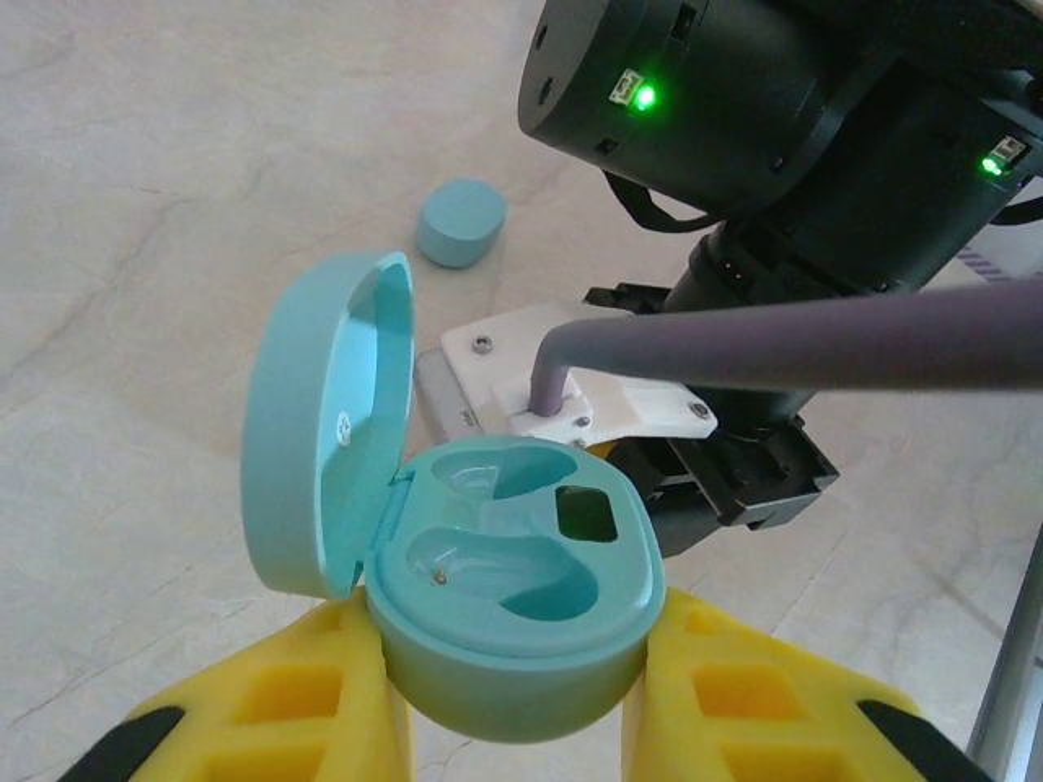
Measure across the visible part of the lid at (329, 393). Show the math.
Real size ≈ 4.0 cm
Endpoints: (306, 593), (345, 257)
Apparent size = sqrt((345 - 306)^2 + (593 - 257)^2) = 338 px
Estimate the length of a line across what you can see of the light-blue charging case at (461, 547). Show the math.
Real size ≈ 5.5 cm
Endpoints: (261, 347), (616, 702)
Apparent size = sqrt((616 - 261)^2 + (702 - 347)^2) = 502 px
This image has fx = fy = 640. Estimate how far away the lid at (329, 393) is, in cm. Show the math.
Depth = focal length * real size / apparent size = 640 * 4.0 / 338 = 7.6 cm
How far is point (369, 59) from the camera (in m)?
0.461
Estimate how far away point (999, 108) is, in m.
0.138
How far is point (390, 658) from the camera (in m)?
0.073
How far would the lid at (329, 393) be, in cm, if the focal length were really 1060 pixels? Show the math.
Depth = focal length * real size / apparent size = 1060 * 4.0 / 338 = 12.5 cm
